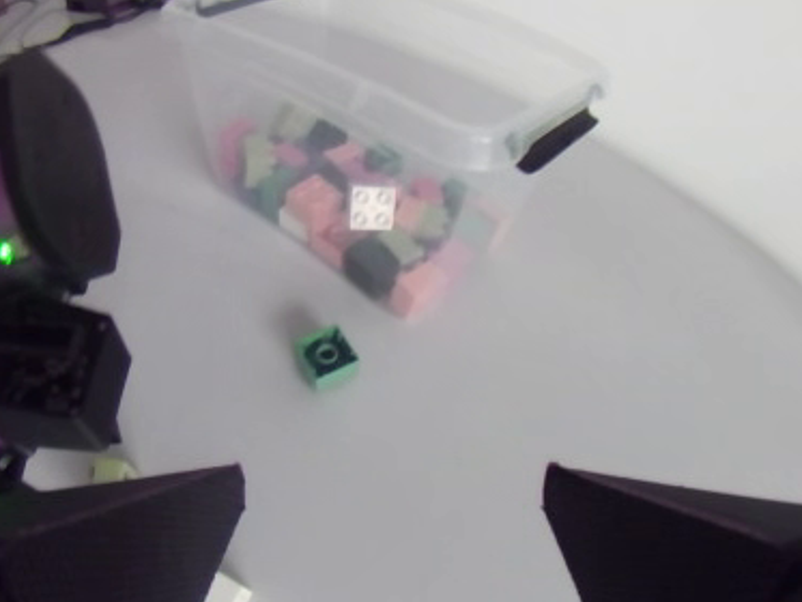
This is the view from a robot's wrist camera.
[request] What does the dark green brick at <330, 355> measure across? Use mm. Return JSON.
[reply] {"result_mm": 35}
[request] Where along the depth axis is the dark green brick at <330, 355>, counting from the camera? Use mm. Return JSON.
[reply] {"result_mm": 312}
